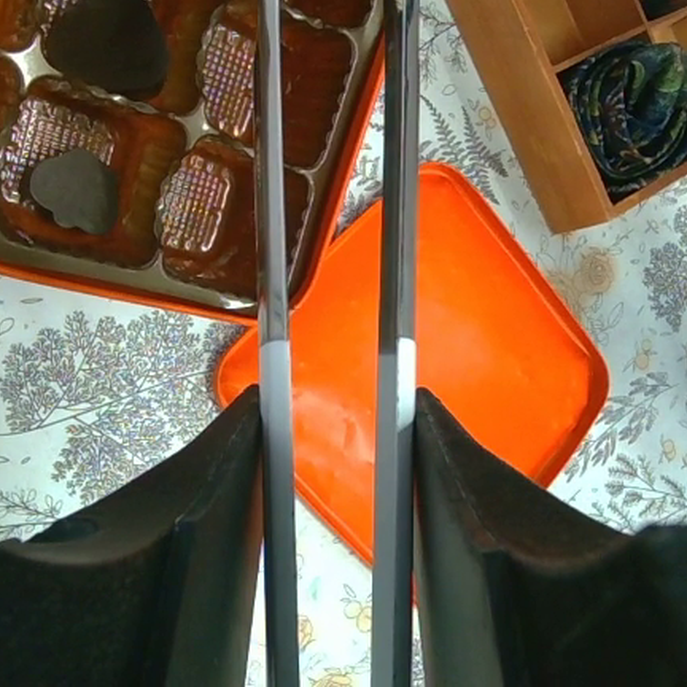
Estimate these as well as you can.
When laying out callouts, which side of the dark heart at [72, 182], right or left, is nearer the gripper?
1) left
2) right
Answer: 2
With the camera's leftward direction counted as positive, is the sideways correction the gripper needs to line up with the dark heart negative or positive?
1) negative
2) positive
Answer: 2
